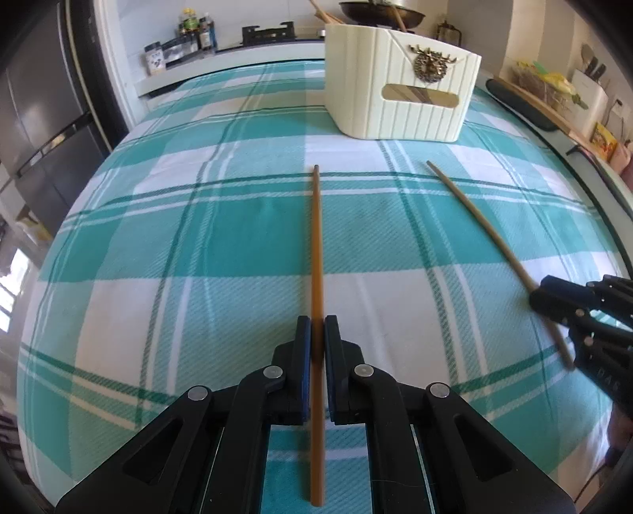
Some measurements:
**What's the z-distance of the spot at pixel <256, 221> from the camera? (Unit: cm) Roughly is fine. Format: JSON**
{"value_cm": 17}

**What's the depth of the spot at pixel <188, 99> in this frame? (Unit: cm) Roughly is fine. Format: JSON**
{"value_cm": 37}

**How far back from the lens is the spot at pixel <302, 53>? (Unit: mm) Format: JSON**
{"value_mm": 473}

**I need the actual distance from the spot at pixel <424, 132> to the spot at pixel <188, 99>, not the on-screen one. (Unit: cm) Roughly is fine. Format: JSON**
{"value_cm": 45}

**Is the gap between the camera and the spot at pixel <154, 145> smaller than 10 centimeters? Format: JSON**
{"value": false}

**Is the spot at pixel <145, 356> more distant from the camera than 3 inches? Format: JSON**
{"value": true}

